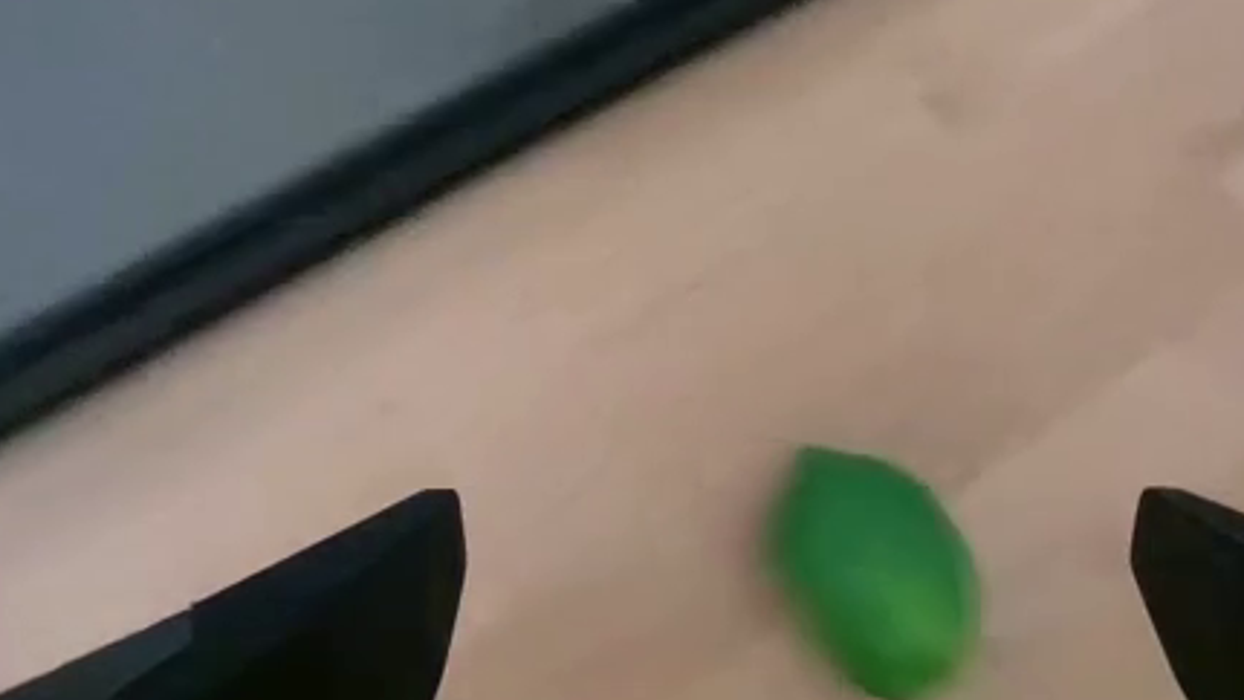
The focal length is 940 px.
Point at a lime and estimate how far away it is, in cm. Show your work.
Location: (878, 574)
Edges: (781, 480), (965, 664)
Size in the image = √((965 − 781)² + (664 − 480)²) = 260 px
Actual size ≈ 6.3 cm
Depth = focal length × actual size / size in the image = 940 × 6.3 / 260 = 22.8 cm
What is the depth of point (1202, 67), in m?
0.32
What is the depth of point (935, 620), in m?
0.23
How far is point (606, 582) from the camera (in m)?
0.26
